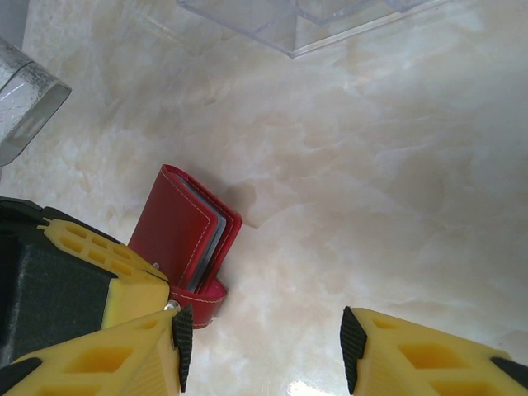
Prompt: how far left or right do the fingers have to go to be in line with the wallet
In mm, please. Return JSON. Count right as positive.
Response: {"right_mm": -44}

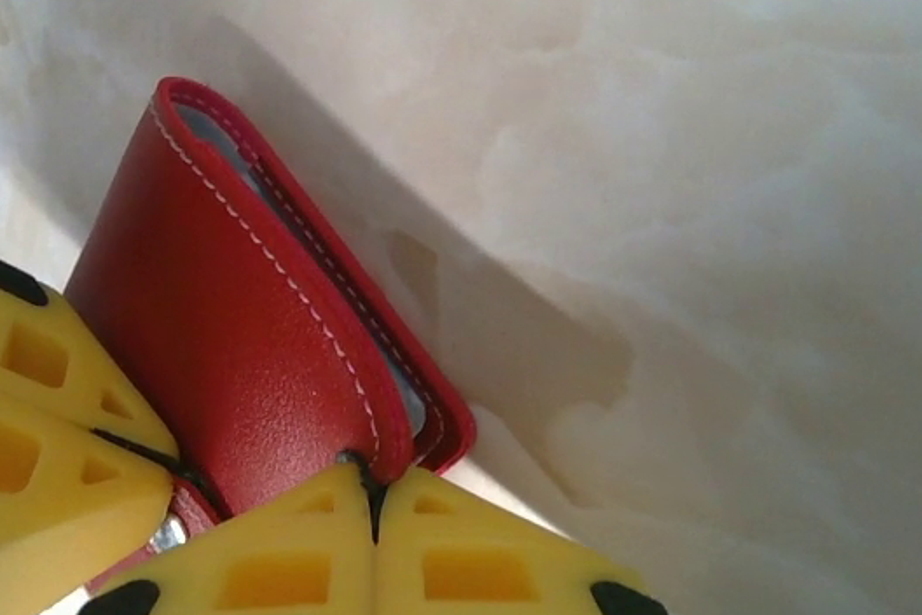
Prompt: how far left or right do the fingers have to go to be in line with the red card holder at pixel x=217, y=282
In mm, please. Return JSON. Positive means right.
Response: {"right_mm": -24}

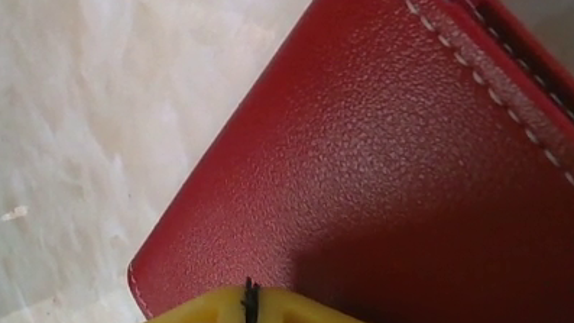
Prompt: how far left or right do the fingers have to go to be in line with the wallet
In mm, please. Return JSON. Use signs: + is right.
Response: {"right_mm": 21}

